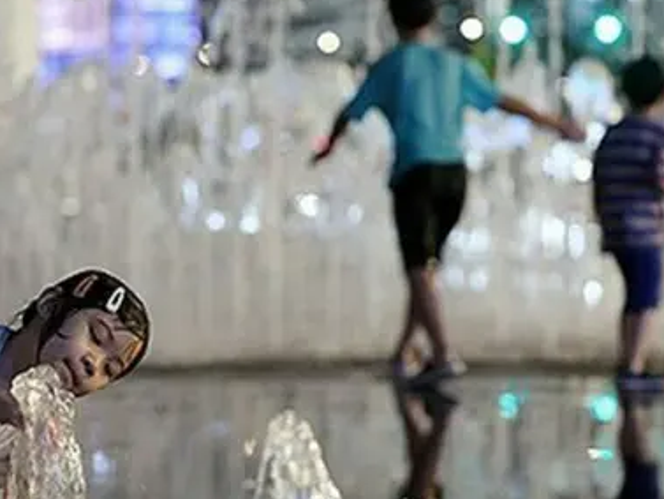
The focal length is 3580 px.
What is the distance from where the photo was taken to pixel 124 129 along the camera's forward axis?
22.9 m

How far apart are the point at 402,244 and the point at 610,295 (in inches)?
293

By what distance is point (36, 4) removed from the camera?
25226mm

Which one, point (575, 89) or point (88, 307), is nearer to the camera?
point (88, 307)

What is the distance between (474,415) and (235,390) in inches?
57.7

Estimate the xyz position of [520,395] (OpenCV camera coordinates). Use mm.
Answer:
(679, 526, 12912)

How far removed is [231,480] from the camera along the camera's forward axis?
9.10 metres

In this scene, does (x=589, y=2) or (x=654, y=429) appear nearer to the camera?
(x=654, y=429)

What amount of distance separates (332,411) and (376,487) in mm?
2805

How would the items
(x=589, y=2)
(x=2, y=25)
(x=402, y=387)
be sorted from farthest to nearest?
(x=589, y=2), (x=2, y=25), (x=402, y=387)

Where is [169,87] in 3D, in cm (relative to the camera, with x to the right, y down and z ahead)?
(-118, -118, 2603)

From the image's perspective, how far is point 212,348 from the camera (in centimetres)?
1581

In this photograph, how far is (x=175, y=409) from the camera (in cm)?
1184

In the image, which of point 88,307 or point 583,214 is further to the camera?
point 583,214

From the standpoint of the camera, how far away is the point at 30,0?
81.9 feet

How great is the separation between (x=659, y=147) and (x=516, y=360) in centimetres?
205

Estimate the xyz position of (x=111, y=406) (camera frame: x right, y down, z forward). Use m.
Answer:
(-0.74, 0.52, 11.98)

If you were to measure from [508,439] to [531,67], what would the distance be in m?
19.6

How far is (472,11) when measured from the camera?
69.8 metres

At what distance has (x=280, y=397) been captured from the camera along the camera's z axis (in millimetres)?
12577

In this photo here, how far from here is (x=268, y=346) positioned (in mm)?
15992

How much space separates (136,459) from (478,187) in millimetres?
14979

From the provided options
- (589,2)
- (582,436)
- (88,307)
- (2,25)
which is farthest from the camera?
(589,2)
